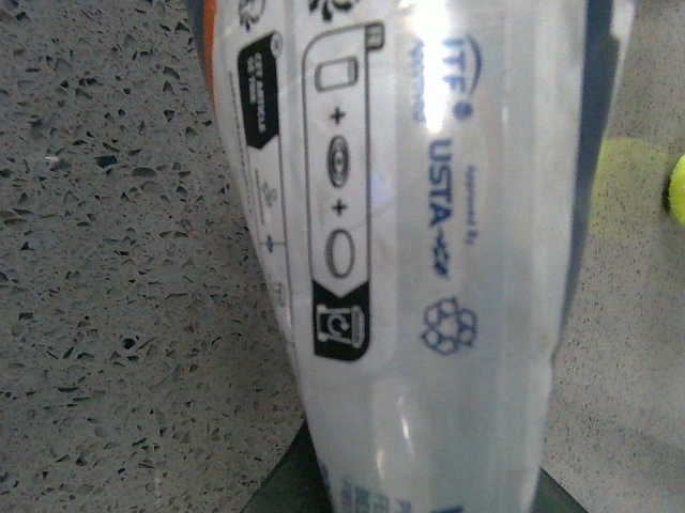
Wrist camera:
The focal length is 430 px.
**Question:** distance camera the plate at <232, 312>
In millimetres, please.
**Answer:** no plate in this image

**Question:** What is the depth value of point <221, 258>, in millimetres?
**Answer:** 112

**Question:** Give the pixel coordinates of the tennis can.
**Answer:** <428, 247>

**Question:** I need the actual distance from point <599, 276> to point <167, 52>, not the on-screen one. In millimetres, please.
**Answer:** 224

